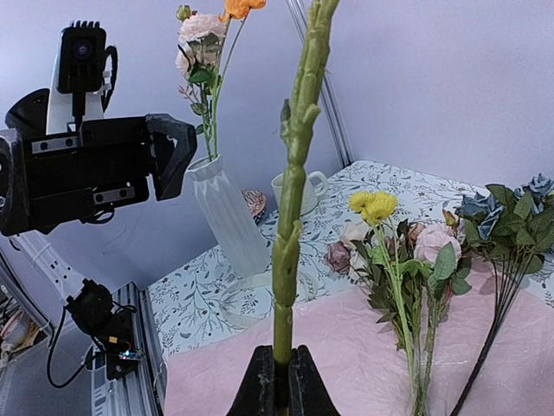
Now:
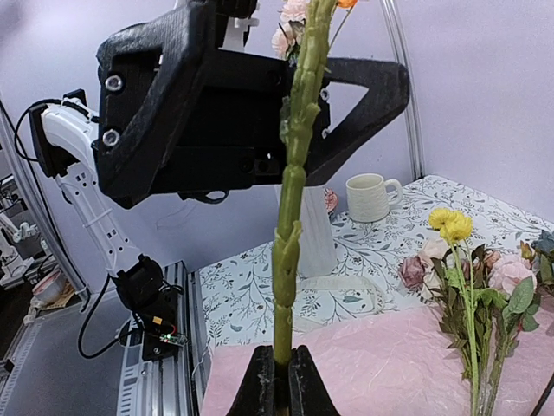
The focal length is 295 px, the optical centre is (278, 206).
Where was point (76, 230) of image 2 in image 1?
[29, 268]
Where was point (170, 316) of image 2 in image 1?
[125, 335]
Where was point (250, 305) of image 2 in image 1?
[196, 312]
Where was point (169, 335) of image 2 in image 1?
[127, 352]
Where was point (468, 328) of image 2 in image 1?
[397, 301]
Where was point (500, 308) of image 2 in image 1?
[427, 276]
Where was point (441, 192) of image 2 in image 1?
[368, 176]
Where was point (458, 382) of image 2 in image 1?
[393, 353]
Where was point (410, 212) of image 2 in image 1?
[338, 200]
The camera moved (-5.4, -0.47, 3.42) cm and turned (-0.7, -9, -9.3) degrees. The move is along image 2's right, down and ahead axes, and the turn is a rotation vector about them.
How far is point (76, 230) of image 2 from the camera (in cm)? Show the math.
In image 1: (29, 268)
Lens distortion: too large to triangulate
Depth by eye ≈ 61.3 cm
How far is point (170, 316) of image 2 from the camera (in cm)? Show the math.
In image 1: (125, 335)
Lens distortion: too large to triangulate
Depth by eye ≈ 50.6 cm
